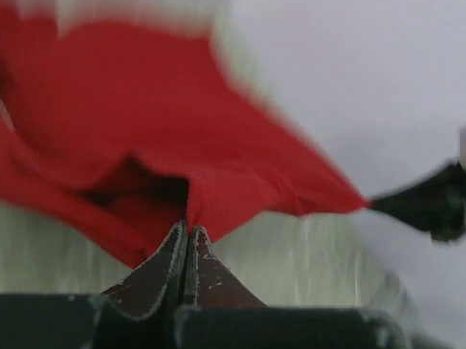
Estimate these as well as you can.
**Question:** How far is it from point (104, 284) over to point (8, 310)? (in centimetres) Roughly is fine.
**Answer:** 42 cm

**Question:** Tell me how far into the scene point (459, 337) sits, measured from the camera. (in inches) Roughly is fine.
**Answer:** 30 in

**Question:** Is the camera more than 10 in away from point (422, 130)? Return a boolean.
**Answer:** true

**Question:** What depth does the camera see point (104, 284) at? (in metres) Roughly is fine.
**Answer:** 0.42 m

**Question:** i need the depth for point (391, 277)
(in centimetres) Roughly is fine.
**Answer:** 81 cm

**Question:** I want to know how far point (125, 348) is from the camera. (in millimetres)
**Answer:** 46 mm

